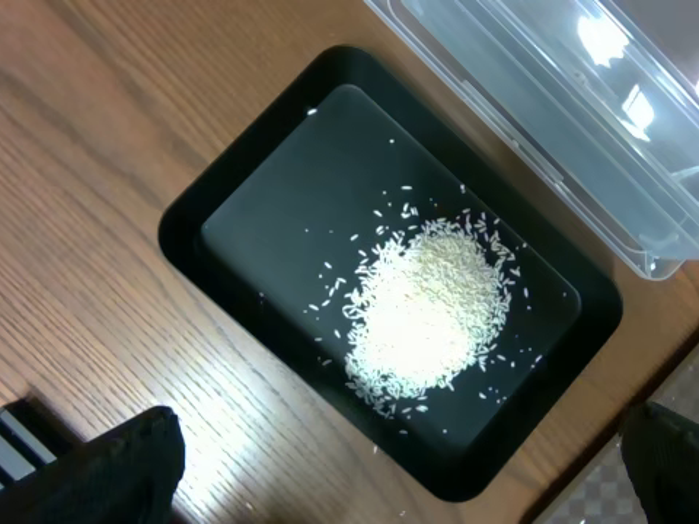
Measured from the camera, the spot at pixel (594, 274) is 33.8 centimeters away.
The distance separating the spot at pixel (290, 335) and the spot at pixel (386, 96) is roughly 18.8 centimeters.
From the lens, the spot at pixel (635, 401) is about 34.1 centimeters away.
